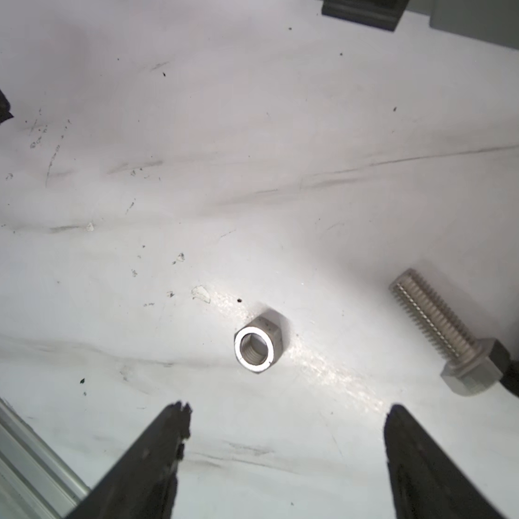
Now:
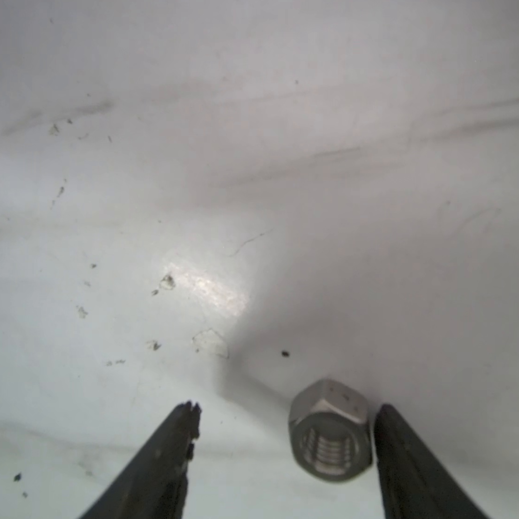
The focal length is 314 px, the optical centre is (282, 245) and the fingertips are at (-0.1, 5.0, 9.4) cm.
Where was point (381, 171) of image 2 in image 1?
[287, 201]
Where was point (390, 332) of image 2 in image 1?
[292, 289]
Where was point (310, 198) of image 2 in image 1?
[254, 214]
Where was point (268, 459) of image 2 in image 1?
[226, 368]
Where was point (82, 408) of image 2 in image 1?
[126, 334]
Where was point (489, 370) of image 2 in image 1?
[341, 312]
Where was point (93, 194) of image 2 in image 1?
[148, 207]
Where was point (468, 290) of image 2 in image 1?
[330, 266]
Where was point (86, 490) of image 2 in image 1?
[122, 391]
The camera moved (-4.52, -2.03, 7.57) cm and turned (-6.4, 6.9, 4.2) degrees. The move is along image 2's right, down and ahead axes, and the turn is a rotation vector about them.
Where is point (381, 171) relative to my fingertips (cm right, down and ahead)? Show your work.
In image 1: (287, 201)
Lens distortion: small
Corrected for the turn = (287, 201) rotated by (6.4, -6.9, -4.2) degrees = (244, 165)
Disparity in x = 244 − 381 = -137 px
Pixels from centre = 244 − 282 = -38 px
Depth = (focal length × move right − pixels from centre × move ahead) ÷ disparity = (314 × (-4.52) − (-38) × 7.57) ÷ (-137) = (-1419.28 − (-287.66)) ÷ (-137) = -1131.62 ÷ (-137) = 8.3 cm
Right of the camera = (x − centre x) × depth ÷ focal length = (381 − 282) × 8.3 ÷ 314 = 2.6 cm
Down from the camera = (y − centre y) × depth ÷ focal length = (171 − 245) × 8.3 ÷ 314 = -2.0 cm
Offset = (right, down, depth) − fingertips = (2.6, -2.0, 8.3) − (-0.1, 5.0, 9.4) = (2.7, -7.0, -1.1) cm
Between the fingers? no
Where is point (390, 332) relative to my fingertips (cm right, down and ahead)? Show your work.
In image 1: (292, 289)
Lens distortion: small
Corrected for the turn = (292, 289) rotated by (6.4, -6.9, -4.2) degrees = (256, 254)
Disparity in x = 256 − 390 = -134 px
Pixels from centre = 256 − 282 = -26 px
Depth = (focal length × move right − pixels from centre × move ahead) ÷ disparity = (314 × (-4.52) − (-26) × 7.57) ÷ (-134) = (-1419.28 − (-196.82)) ÷ (-134) = -1222.46 ÷ (-134) = 9.1 cm
Right of the camera = (x − centre x) × depth ÷ focal length = (390 − 282) × 9.1 ÷ 314 = 3.1 cm
Down from the camera = (y − centre y) × depth ÷ focal length = (332 − 245) × 9.1 ÷ 314 = 2.5 cm
Offset = (right, down, depth) − fingertips = (3.1, 2.5, 9.1) − (-0.1, 5.0, 9.4) = (3.2, -2.5, -0.3) cm
Between the fingers? no
